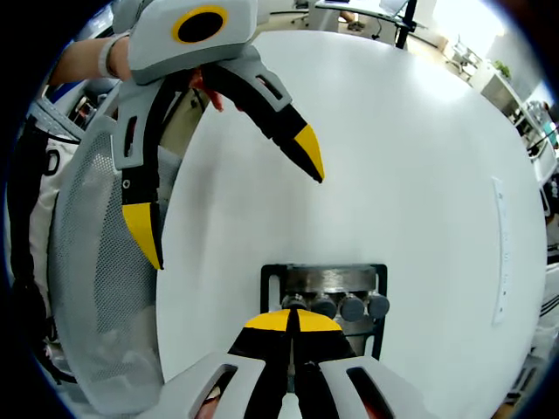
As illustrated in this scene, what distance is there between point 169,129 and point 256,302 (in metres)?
1.562

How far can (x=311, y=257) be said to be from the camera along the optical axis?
7.60 inches

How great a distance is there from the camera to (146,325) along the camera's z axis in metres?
0.205

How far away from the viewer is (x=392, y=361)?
0.514 feet

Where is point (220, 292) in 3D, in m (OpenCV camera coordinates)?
(-0.077, 0.081, 0.191)

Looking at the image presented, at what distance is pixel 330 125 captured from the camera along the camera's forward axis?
0.745ft

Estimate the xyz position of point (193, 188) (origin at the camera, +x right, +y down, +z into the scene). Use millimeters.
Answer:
(-125, -43, 220)

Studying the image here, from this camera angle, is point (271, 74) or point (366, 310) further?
point (366, 310)

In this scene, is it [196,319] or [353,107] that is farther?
[353,107]

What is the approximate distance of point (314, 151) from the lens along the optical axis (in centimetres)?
13.7

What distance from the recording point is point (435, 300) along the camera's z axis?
168 mm

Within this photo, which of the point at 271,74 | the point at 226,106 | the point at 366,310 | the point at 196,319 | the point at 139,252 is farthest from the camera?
the point at 226,106

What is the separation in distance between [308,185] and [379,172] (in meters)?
0.094

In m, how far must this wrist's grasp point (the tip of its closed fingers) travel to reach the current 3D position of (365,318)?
0.068

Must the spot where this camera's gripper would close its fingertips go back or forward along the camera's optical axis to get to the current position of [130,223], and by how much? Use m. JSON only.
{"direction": "back", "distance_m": 0.043}

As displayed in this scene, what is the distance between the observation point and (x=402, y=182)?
0.204 metres

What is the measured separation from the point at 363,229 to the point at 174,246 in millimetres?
232

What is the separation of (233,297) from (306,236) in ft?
0.347

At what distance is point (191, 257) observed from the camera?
0.660ft

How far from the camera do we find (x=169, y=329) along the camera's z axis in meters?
0.183

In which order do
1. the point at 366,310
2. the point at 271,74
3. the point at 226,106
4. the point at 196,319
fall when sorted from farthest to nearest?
the point at 226,106
the point at 196,319
the point at 366,310
the point at 271,74

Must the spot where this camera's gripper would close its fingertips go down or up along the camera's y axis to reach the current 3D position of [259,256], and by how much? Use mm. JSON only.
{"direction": "up", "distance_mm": 25}

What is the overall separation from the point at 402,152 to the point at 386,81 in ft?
0.609

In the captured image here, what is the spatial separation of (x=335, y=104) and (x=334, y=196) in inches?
6.14

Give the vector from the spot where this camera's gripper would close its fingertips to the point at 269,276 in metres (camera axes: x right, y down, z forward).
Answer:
(-0.023, -0.005, 0.062)

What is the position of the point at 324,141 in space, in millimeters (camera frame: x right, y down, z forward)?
(47, -104, 221)

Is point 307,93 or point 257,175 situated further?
point 307,93
